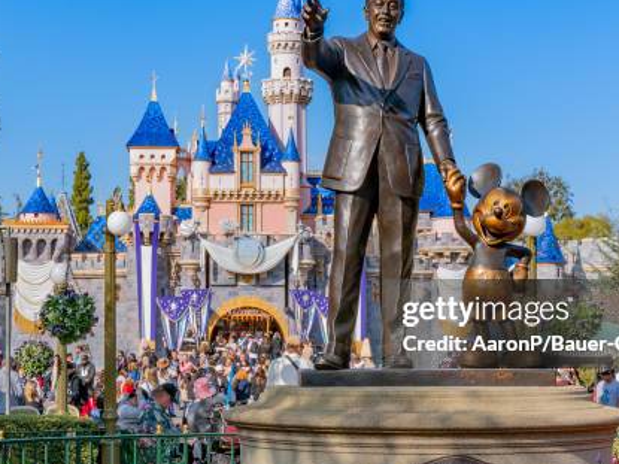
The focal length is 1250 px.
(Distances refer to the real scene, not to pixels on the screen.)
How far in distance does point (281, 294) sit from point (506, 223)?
42.4 metres

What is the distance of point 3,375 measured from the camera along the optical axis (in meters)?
17.7

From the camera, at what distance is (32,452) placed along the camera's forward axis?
39.2ft

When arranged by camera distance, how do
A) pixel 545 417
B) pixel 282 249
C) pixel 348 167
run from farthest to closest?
pixel 282 249 > pixel 348 167 > pixel 545 417

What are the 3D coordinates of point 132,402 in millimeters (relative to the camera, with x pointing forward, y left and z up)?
(13492, 1907, -1826)

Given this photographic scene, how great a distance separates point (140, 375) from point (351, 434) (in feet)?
57.0

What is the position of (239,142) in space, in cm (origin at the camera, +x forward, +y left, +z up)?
(5141, 288, 367)

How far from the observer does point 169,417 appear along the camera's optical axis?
13050 mm

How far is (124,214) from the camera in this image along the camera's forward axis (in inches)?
508

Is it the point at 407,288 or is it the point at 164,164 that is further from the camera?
the point at 164,164

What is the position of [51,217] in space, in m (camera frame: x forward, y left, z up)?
(51.41, 10.59, 0.61)

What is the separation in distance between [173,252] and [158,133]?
19.3ft

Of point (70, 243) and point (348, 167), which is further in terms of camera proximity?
point (70, 243)

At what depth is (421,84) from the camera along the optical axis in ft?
22.7

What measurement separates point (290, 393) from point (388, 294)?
846 millimetres

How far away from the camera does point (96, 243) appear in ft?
174

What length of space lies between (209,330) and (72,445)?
3580cm

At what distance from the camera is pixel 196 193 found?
50460 mm

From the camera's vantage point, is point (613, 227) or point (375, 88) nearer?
point (375, 88)

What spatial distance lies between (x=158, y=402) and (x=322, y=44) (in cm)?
663

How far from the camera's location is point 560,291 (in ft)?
134

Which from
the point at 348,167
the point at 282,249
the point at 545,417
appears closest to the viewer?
the point at 545,417

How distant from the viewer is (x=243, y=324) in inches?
1957
